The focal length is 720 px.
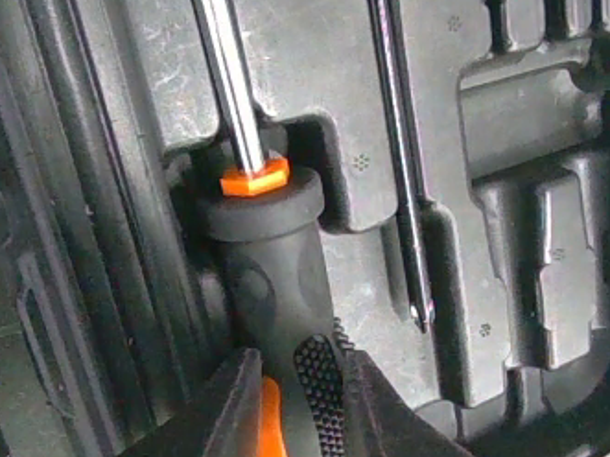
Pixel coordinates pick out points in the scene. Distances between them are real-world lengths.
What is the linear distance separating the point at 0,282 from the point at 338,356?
0.217ft

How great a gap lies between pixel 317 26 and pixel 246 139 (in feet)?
0.09

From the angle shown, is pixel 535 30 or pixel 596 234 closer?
pixel 535 30

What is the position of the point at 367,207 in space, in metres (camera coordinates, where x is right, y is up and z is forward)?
(0.013, 0.004, 0.152)

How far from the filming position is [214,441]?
0.309ft

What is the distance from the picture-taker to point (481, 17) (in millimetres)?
157

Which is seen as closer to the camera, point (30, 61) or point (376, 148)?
point (30, 61)

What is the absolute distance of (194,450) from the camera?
9.0 centimetres

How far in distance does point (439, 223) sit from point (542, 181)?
3.4 centimetres

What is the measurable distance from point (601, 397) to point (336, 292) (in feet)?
0.34

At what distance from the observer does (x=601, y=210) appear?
19.1 centimetres

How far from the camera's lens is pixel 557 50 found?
0.584 feet

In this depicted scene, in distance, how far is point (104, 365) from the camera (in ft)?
0.43

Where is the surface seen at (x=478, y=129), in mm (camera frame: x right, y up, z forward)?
(43, 24, 177)

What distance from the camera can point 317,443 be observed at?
5.81 inches

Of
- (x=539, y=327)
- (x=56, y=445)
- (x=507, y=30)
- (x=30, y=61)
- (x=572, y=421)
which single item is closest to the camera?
(x=30, y=61)

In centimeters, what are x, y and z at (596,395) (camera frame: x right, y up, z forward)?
(8.8, -5.1, 21.3)

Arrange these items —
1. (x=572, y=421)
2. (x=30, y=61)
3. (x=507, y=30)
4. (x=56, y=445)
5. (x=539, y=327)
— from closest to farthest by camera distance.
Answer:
1. (x=30, y=61)
2. (x=56, y=445)
3. (x=507, y=30)
4. (x=539, y=327)
5. (x=572, y=421)

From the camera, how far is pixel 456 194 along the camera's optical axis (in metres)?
0.16

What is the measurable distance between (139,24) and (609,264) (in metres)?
0.14

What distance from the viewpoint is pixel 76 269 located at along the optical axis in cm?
12.3

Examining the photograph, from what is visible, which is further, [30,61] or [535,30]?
[535,30]

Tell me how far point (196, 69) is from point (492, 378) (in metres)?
0.11
